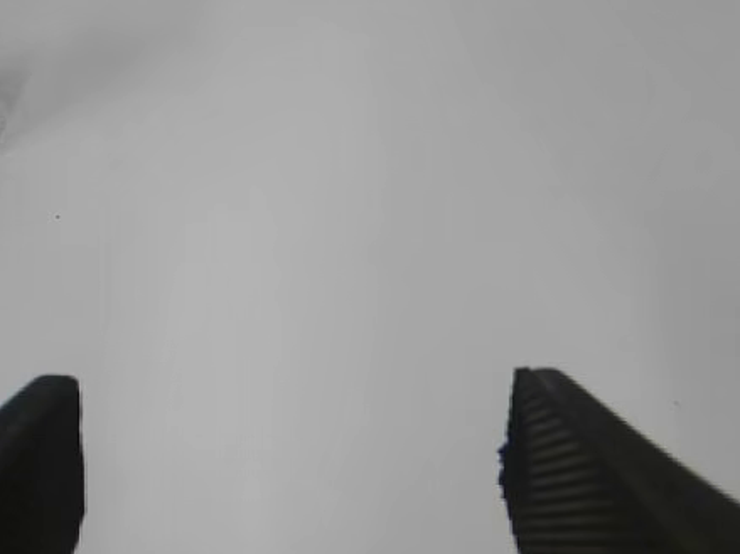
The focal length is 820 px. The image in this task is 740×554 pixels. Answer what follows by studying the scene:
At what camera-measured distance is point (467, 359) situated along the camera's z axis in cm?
39.4

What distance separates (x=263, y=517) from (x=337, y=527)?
0.031 metres

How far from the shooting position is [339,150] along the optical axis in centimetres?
46.4

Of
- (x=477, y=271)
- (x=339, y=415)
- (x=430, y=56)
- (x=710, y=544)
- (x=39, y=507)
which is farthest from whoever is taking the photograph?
(x=430, y=56)

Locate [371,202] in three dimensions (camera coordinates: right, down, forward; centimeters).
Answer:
(0.1, -4.0, 44.4)

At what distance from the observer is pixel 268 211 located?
43.5 centimetres

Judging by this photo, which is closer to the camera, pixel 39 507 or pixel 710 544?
pixel 710 544

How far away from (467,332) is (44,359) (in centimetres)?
19.9

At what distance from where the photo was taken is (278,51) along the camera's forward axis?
1.669 ft

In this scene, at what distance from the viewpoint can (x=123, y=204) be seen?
43.0cm

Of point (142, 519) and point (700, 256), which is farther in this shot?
point (700, 256)

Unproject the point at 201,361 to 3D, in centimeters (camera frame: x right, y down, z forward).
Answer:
(-7.8, 3.9, 38.1)

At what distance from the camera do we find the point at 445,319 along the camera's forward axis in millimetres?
406

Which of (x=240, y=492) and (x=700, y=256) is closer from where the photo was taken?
(x=240, y=492)

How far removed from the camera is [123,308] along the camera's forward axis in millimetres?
394

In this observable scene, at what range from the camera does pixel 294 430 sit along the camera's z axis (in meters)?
0.366

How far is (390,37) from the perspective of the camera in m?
0.523

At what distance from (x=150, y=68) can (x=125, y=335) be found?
188 millimetres

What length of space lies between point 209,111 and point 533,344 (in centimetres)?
22.5

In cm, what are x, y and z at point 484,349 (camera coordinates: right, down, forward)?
(5.4, 3.4, 39.8)

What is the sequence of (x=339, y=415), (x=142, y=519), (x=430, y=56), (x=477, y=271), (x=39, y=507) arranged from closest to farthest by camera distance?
(x=39, y=507)
(x=142, y=519)
(x=339, y=415)
(x=477, y=271)
(x=430, y=56)

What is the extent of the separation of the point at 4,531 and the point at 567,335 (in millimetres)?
343

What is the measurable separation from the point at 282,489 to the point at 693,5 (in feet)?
1.384
